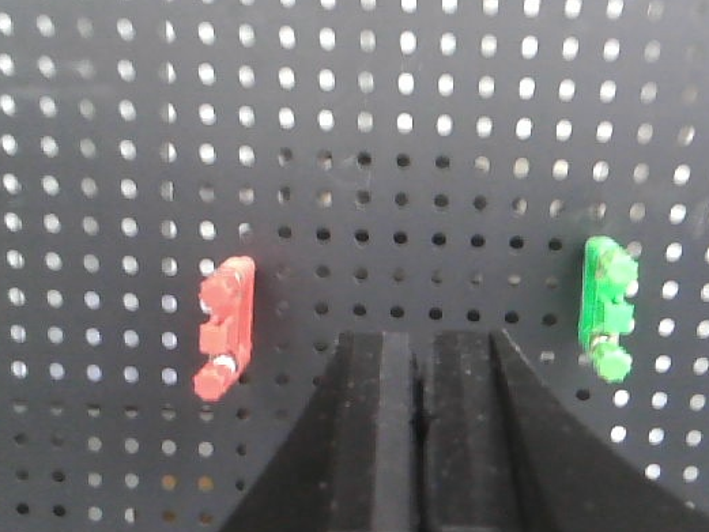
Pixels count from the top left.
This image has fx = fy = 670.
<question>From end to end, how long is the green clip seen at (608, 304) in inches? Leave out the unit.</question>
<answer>2.2</answer>
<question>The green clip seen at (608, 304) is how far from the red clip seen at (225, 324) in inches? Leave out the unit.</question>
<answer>5.7</answer>
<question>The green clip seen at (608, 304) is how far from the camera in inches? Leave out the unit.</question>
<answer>10.1</answer>
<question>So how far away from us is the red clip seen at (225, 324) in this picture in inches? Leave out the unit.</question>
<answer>10.1</answer>
